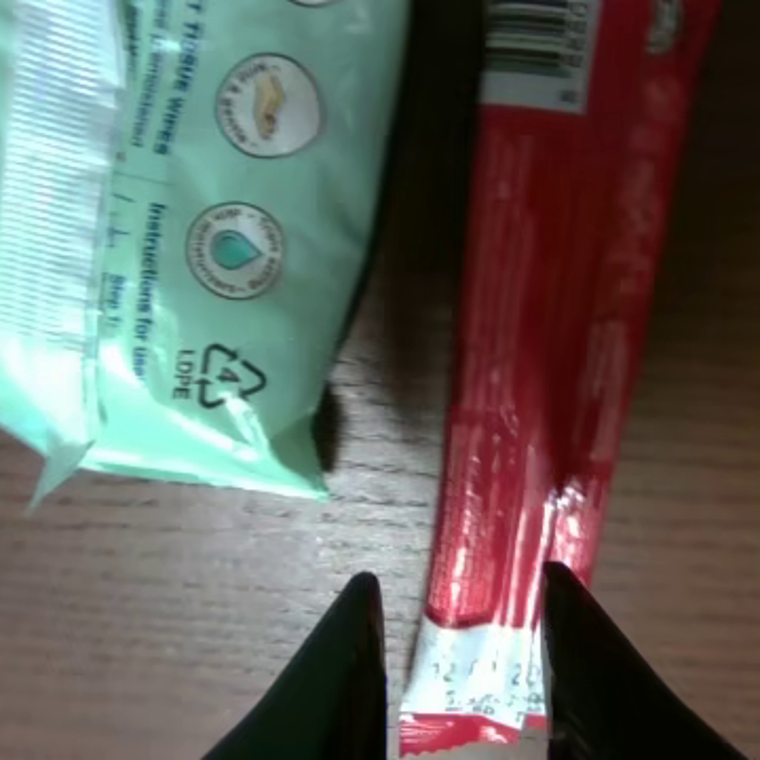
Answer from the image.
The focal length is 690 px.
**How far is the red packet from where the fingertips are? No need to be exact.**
approx. 8cm

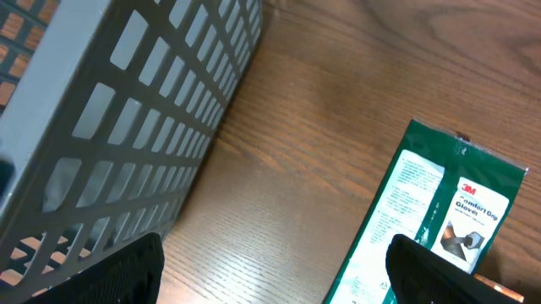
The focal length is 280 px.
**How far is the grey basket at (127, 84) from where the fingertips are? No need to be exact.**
approx. 10cm

